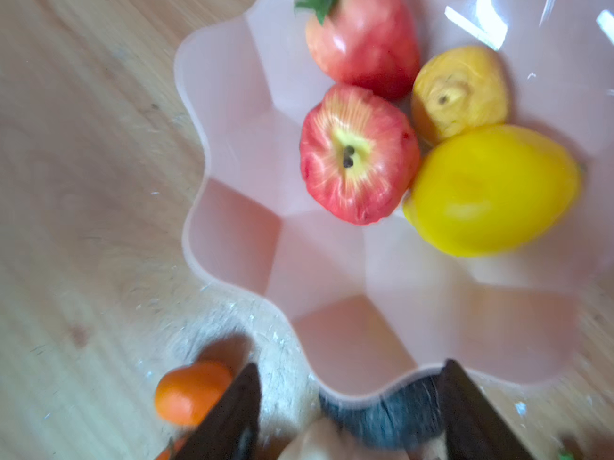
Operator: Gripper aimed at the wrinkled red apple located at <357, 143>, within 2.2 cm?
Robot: no
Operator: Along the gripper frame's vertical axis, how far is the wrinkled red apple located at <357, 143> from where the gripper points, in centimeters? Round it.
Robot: 4 cm up
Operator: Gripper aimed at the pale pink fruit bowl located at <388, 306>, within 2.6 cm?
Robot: no
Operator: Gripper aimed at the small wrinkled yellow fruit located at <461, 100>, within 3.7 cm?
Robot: no
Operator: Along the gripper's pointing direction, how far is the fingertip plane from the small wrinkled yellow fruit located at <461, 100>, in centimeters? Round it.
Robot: 11 cm
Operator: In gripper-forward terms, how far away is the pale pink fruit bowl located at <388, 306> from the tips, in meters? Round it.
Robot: 0.08 m
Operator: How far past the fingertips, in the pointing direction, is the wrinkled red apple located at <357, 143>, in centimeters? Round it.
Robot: 9 cm
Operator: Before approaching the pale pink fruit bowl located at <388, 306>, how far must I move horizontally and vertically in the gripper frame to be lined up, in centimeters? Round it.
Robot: 2 cm to the right, 5 cm down
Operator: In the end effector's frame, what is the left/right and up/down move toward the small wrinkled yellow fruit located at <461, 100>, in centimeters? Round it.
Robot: 6 cm to the right, 6 cm up
